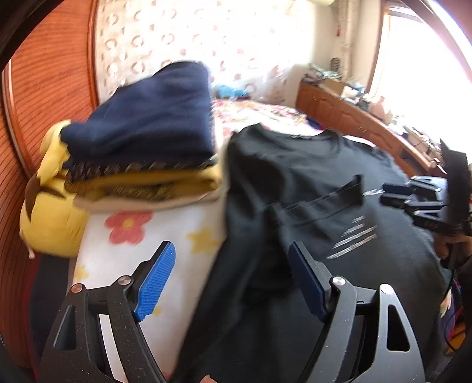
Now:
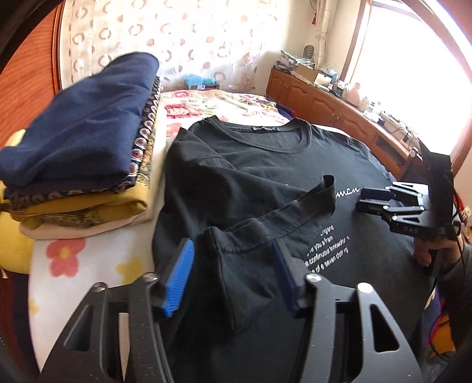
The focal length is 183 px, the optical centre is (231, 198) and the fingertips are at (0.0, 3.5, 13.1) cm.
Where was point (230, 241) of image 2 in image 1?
[286, 217]
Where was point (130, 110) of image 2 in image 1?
[204, 107]
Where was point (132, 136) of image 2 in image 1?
[209, 128]
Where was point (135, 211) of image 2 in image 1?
[207, 190]
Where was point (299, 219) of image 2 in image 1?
[337, 206]
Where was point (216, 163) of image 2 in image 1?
[271, 158]
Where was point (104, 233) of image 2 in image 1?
[172, 207]
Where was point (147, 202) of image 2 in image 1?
[218, 183]
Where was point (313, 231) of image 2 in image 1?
[347, 218]
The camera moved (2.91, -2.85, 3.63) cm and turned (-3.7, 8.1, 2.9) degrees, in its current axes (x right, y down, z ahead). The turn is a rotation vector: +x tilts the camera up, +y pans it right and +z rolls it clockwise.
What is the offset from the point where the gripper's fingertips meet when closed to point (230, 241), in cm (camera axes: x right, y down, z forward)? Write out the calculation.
In image 1: (286, 217)
Lens distortion: small
Without the rotation = (286, 217) rotated by (3.7, -8.1, -2.9) degrees = (259, 203)
Parallax in y = 203 − 241 = -38 px
Pixels from centre = 203 − 198 = 5 px
Depth = (focal length × move down − pixels from centre × move ahead) ÷ parallax = (183 × (-2.85) − 5 × 3.63) ÷ (-38) = (-521.55 − 18.15) ÷ (-38) = -539.7 ÷ (-38) = 14.2 cm
Right of the camera = (x − centre x) × depth ÷ focal length = (230 − 231) × 14.2 ÷ 183 = -0.1 cm
Down from the camera = (y − centre y) × depth ÷ focal length = (241 − 198) × 14.2 ÷ 183 = 3.3 cm
From the fingertips = (right, down, depth) − fingertips = (-0.1, 3.3, 14.2) − (0.0, 3.5, 13.1) = (-0.1, -0.2, 1.1) cm
Between the fingers? maybe
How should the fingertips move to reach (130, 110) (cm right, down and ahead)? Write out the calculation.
In image 1: (204, 107)
Lens distortion: too large to triangulate
Depth ≈ 12.6 cm
Right of the camera ≈ -8.7 cm
Down from the camera ≈ -7.5 cm
From the fingertips = (right, down, depth) − fingertips = (-8.7, -7.5, 12.6) − (0.0, 3.5, 13.1) = (-8.7, -11.0, -0.5) cm
Between the fingers? no
